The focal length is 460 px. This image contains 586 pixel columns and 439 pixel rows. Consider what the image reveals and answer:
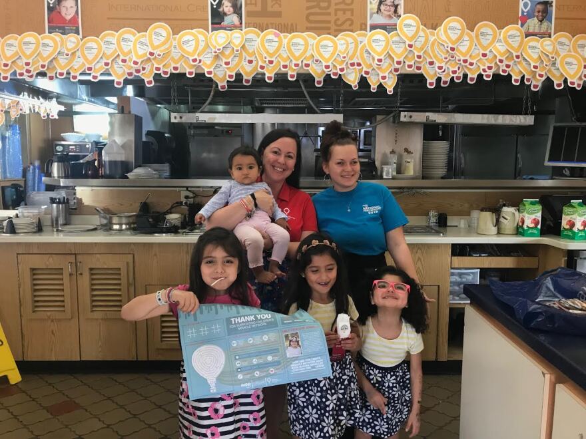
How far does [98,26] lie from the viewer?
3.04m

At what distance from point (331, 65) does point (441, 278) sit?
1631 millimetres

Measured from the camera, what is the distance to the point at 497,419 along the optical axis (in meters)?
1.48

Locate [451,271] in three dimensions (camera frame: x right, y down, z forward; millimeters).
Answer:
(1119, 368, 3244)

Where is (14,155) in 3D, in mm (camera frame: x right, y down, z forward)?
(-2925, -669, 4844)

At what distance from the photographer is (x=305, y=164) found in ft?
19.4

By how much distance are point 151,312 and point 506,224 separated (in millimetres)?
2740

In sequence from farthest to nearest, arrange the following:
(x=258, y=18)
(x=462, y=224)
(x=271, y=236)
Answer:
(x=462, y=224), (x=258, y=18), (x=271, y=236)

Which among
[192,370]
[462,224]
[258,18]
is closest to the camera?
[192,370]

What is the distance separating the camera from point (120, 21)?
3.03 metres

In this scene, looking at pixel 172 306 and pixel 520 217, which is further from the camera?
pixel 520 217

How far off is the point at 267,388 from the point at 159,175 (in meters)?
2.54

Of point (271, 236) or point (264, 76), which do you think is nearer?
point (271, 236)

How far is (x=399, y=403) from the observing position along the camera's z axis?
1854mm

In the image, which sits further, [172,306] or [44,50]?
[44,50]

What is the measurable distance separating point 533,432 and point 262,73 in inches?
105

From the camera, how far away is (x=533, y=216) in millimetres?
3242

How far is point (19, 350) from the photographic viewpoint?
319cm

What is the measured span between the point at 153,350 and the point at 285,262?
5.48ft

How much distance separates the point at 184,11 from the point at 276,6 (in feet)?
1.96

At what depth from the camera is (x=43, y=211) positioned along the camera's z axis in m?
3.62

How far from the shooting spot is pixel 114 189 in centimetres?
381

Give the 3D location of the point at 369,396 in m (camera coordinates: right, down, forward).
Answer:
(0.30, 0.70, 1.82)
